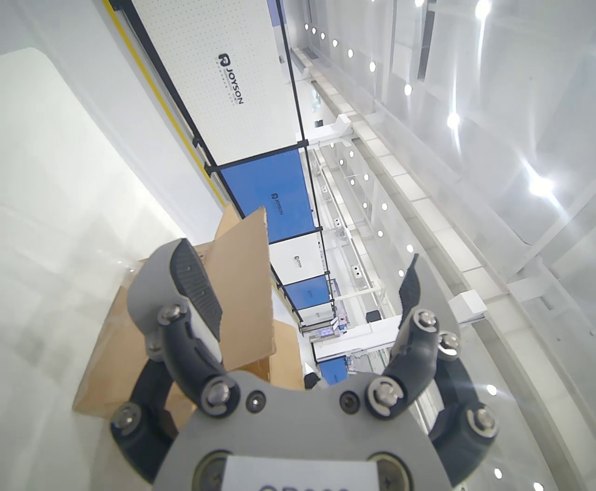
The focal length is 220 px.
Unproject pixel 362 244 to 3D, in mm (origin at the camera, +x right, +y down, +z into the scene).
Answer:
(2078, -38, 7700)

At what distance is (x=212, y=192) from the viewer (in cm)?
248.5

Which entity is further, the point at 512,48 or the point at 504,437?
the point at 504,437

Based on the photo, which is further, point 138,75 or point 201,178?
point 201,178

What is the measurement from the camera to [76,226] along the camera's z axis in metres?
0.308

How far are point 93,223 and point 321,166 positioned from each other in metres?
8.368

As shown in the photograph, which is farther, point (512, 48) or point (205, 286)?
point (512, 48)

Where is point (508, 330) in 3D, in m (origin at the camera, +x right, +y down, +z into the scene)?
(3.946, 1.649, 4.020)

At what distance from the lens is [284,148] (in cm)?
249.1

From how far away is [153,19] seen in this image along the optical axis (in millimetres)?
1525

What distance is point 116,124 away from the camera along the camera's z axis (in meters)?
1.285

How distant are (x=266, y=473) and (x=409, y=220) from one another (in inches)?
269.01

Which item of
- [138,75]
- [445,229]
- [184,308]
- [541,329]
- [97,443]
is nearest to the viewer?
[184,308]

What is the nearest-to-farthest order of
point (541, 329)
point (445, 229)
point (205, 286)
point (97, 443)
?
point (205, 286) → point (97, 443) → point (541, 329) → point (445, 229)

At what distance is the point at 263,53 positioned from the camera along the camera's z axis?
1832 mm

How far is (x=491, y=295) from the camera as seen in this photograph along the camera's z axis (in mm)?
4385

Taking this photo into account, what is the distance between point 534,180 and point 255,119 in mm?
4635

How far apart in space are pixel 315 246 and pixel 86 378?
363.5cm

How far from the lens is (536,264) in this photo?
3.895 m

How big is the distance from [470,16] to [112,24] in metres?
5.478

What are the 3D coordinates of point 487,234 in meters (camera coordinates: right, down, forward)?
(3.924, -0.240, 4.592)

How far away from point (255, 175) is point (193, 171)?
75.3 cm

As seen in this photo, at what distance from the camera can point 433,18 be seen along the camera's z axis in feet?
13.648
